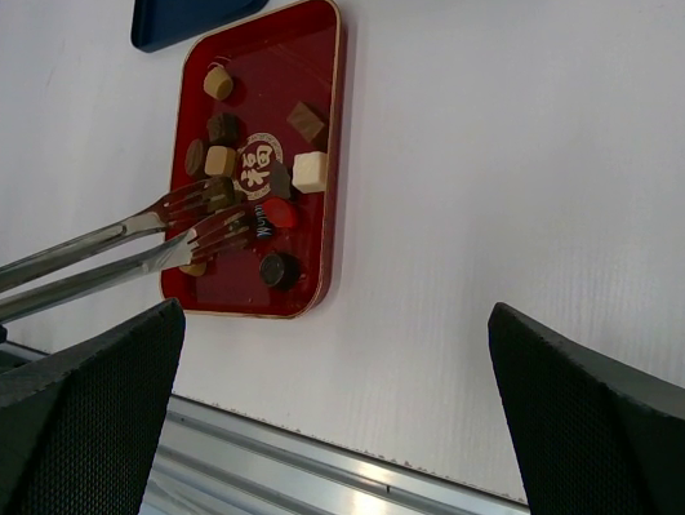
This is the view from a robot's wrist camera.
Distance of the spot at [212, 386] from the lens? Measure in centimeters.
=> 40.2 centimeters
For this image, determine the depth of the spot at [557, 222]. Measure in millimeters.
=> 277 millimeters
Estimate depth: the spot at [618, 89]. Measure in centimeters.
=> 27.0 centimeters
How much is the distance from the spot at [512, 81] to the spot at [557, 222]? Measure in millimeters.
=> 91 millimeters
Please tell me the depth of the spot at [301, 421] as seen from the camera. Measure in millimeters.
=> 351 millimeters
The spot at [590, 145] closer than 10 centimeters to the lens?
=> no
